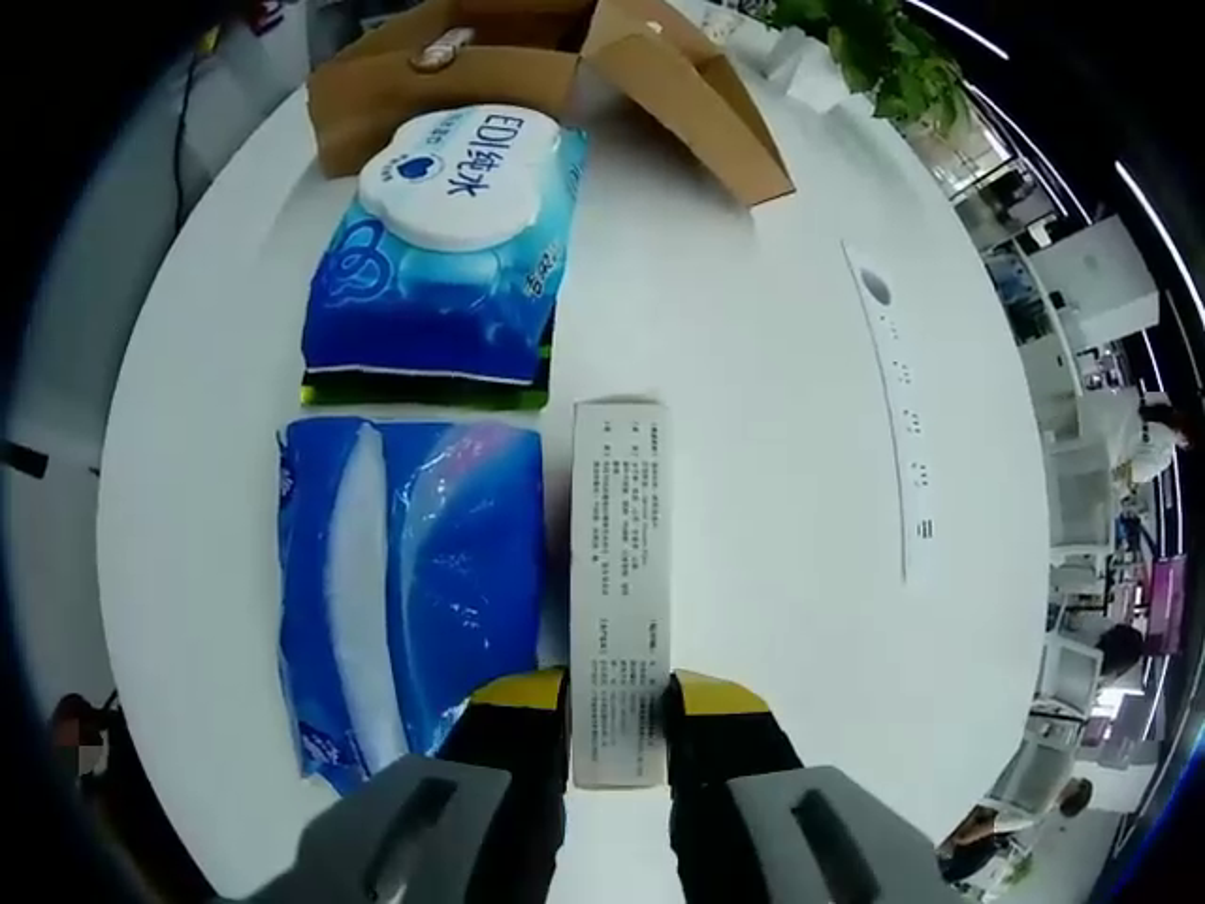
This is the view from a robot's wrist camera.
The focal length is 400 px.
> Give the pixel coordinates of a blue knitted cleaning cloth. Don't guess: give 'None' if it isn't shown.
None
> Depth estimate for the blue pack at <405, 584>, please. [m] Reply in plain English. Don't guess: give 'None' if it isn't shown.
Somewhere near 0.091 m.
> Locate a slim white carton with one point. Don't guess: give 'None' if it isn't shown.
<618, 603>
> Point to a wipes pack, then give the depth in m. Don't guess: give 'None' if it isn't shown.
<452, 245>, 0.102 m
